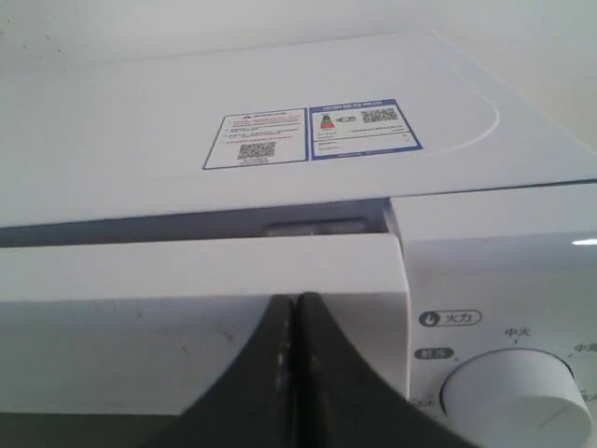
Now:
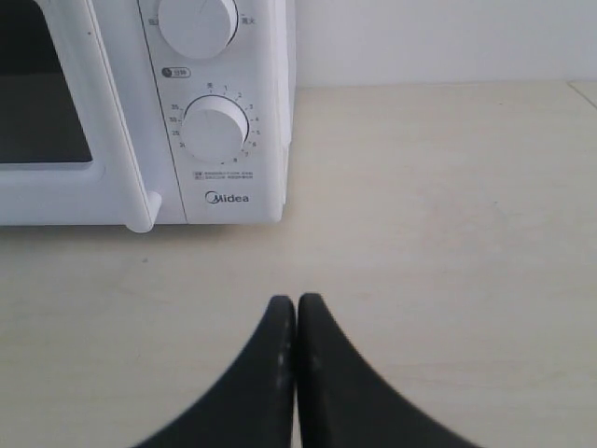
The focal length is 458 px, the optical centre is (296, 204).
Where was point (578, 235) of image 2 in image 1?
out of view
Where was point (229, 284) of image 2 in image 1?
out of view
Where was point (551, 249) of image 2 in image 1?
out of view
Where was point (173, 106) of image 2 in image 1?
out of view
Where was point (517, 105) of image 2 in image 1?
out of view
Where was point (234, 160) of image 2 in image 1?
out of view
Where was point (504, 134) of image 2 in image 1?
out of view
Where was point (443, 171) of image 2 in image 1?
out of view
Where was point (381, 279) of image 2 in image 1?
out of view
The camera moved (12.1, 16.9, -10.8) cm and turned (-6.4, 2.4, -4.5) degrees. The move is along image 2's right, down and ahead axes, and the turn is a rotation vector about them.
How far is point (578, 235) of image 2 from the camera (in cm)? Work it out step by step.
Same point in image 1: out of view, so can't triangulate
Estimated depth ≈ 37.9 cm
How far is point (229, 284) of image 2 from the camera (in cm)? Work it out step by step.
Same point in image 1: out of view, so can't triangulate
Estimated depth ≈ 34.8 cm
